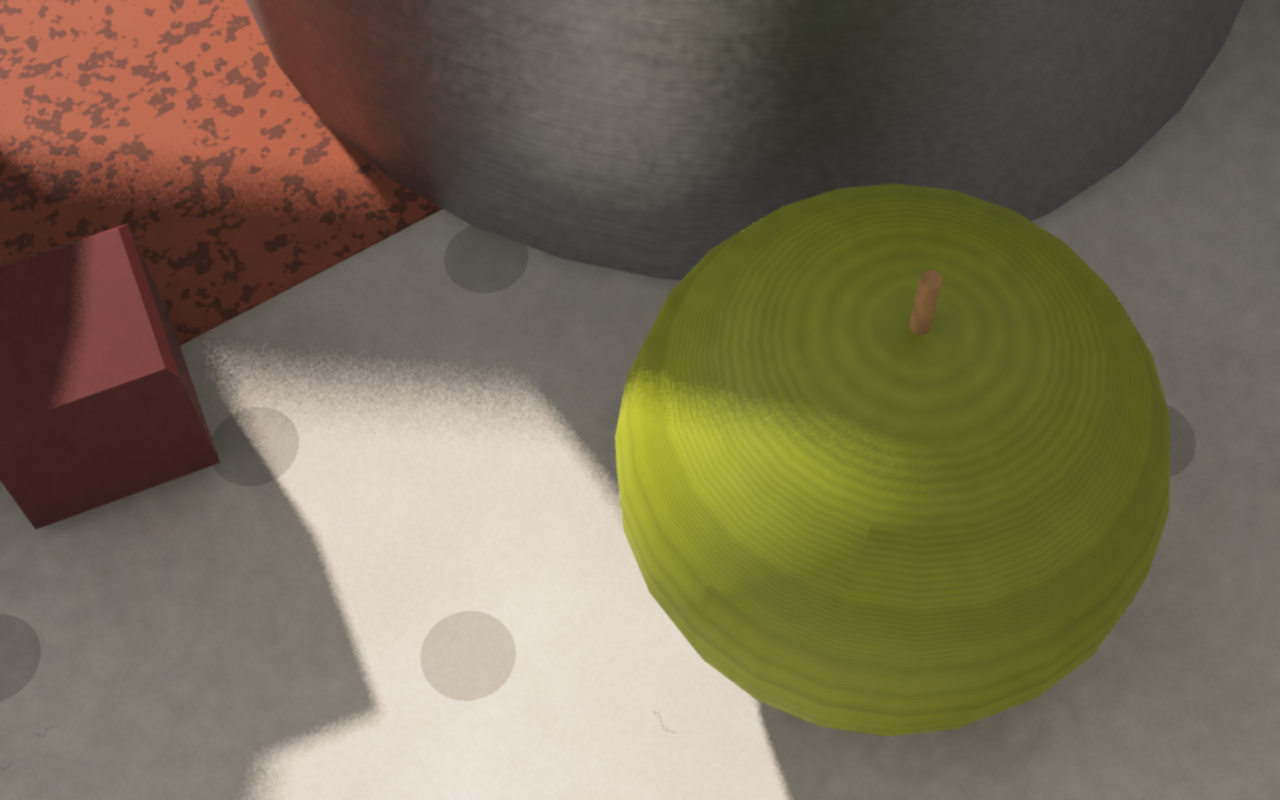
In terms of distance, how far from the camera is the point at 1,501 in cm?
27.6

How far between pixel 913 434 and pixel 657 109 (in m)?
0.072

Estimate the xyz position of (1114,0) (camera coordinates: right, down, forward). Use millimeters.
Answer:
(67, -56, 251)

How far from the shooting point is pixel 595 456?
0.916 feet

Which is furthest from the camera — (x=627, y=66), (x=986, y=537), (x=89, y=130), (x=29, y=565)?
(x=89, y=130)

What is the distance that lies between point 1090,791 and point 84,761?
143 millimetres

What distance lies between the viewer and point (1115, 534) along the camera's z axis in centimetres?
21.4

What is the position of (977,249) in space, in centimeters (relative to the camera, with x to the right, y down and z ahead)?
(4.1, -1.8, 21.9)

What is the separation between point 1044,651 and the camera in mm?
217

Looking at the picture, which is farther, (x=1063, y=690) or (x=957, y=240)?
(x=1063, y=690)

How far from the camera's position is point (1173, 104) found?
0.303 meters

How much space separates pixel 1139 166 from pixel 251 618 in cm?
16.5

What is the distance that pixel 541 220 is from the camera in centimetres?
28.9

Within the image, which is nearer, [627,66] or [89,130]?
[627,66]

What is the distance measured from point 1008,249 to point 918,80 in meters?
0.040

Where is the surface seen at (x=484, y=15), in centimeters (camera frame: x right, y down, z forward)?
(-2.2, -5.3, 24.7)

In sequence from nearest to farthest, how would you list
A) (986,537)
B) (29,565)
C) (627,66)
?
1. (986,537)
2. (627,66)
3. (29,565)

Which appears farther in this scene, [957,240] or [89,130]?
[89,130]

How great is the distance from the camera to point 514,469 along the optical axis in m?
0.278

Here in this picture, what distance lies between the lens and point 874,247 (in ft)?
0.717

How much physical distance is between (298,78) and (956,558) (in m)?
0.158

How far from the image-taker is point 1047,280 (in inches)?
8.61

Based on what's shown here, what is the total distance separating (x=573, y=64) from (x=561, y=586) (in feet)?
0.253
